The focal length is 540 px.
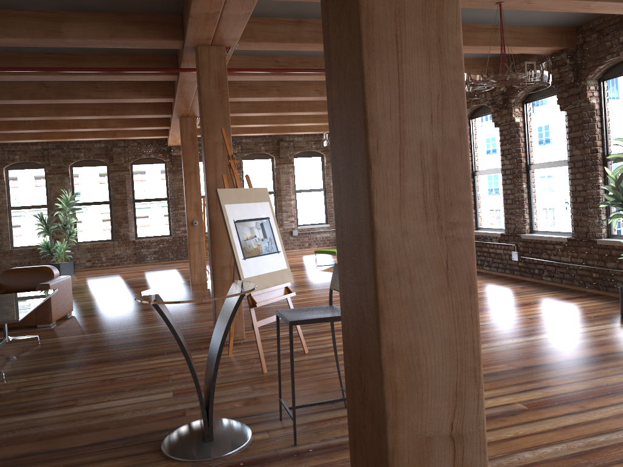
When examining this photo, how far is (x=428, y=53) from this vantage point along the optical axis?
138 centimetres

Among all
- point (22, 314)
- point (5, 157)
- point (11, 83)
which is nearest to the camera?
point (22, 314)

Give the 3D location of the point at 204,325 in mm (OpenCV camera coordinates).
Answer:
(-1284, 1401, 6481)

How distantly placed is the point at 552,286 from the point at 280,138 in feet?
30.5

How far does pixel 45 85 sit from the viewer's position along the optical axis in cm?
782

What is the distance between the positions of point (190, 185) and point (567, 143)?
623 cm

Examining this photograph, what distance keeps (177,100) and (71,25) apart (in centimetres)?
309

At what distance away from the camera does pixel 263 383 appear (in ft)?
13.9

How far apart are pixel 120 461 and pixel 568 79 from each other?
6.58 m

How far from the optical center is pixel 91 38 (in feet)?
17.3

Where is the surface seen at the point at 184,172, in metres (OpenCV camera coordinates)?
(-2.31, -0.65, 9.79)

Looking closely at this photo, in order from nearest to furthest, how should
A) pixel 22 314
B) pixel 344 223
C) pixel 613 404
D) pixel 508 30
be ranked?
pixel 344 223, pixel 613 404, pixel 22 314, pixel 508 30

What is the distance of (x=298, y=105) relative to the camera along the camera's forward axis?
10.4 meters

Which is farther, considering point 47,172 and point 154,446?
point 47,172

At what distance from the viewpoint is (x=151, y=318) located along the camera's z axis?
23.1 ft

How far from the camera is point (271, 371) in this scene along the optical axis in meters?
4.53

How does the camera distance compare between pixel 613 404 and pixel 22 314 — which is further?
pixel 22 314

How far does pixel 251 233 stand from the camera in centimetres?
484

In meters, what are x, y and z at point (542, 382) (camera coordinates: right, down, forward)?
(1.66, 1.25, 3.87)

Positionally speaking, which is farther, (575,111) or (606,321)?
(575,111)

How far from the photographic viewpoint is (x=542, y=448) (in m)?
2.89

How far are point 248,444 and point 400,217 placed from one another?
7.72 ft

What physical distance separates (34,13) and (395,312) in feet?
17.0
